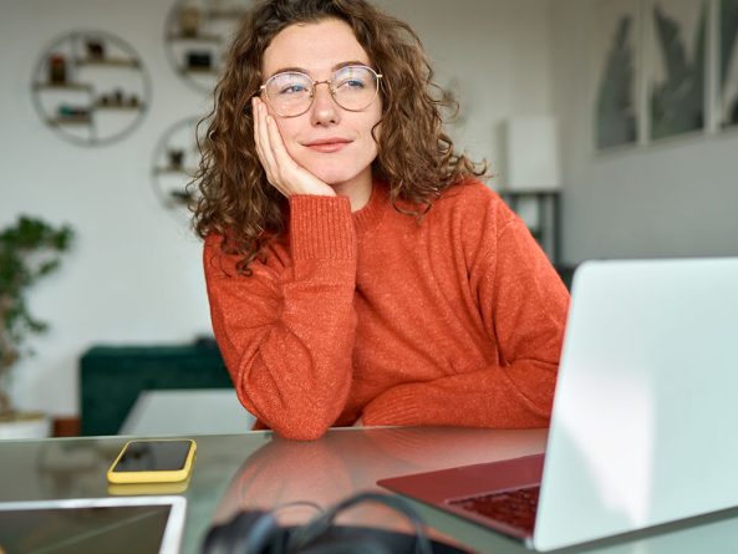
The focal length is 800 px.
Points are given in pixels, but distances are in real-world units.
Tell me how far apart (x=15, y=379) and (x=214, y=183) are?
3.49 metres

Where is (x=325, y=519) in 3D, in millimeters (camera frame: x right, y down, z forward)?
(-30, 168, 557)

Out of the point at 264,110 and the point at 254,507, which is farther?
the point at 264,110

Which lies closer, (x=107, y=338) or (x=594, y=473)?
(x=594, y=473)

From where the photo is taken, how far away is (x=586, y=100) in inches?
173

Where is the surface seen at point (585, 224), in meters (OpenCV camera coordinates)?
(1.18, -0.29, 4.42)

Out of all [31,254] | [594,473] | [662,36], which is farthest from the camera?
[31,254]

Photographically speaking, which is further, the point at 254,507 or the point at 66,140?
the point at 66,140

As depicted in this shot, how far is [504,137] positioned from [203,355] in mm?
2106

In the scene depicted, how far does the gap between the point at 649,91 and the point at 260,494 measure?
3.49 meters

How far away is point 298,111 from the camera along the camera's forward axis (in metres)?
1.19

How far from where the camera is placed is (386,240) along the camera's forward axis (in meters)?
1.30

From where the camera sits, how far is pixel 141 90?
4371mm

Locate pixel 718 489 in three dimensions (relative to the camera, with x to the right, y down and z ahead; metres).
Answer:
(0.29, 0.17, 0.66)

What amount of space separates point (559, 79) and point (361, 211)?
3721 mm

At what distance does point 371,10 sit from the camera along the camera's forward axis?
4.19 feet

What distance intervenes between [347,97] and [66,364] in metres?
3.66

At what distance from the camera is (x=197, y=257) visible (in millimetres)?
4481

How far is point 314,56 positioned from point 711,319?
76cm

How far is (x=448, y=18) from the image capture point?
4.74 m

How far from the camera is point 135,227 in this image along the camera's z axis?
4.41 m

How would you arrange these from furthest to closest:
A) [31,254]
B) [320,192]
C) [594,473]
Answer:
[31,254]
[320,192]
[594,473]

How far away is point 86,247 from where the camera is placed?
4374 mm
